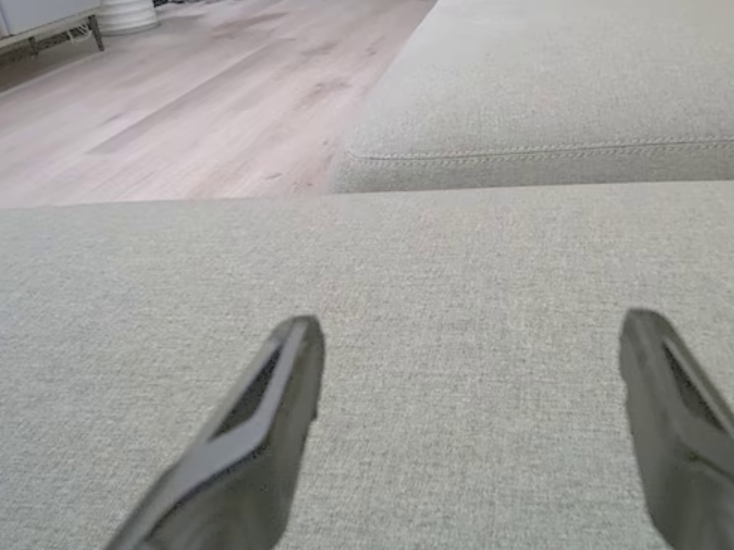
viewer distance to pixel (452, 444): 0.24m
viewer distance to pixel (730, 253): 0.32m
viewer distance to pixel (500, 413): 0.24m
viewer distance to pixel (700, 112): 0.58m
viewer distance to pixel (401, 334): 0.29m
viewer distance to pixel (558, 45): 0.74m
